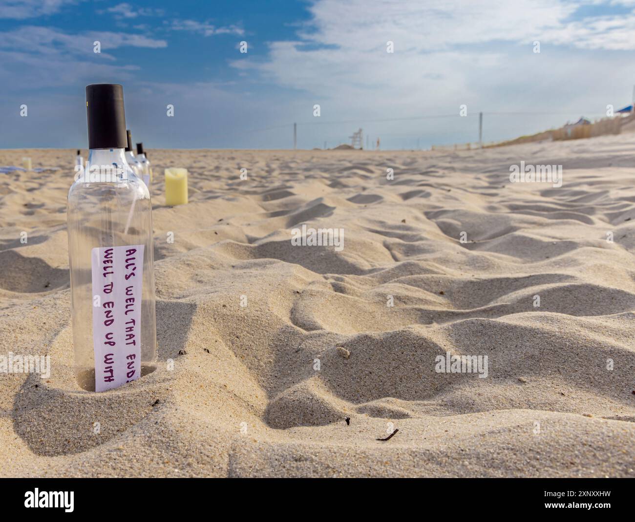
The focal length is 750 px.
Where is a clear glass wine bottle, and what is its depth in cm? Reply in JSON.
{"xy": [110, 257], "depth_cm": 71.3}
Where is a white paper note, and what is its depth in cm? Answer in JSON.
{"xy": [116, 314], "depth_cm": 72.3}
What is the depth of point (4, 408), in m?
0.723
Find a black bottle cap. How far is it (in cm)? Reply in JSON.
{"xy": [105, 116], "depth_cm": 69.2}
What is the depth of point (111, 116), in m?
0.693
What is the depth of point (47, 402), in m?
0.714
